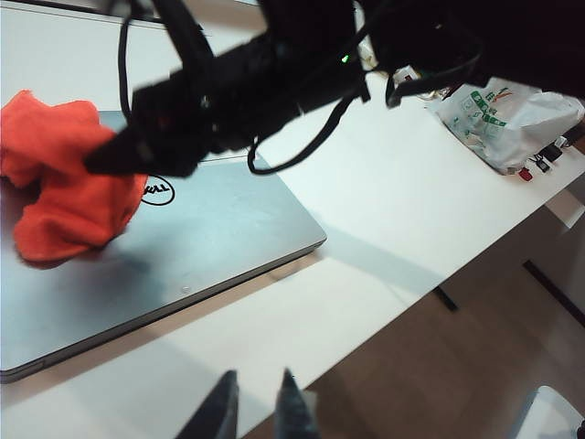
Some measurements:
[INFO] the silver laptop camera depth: 398 mm
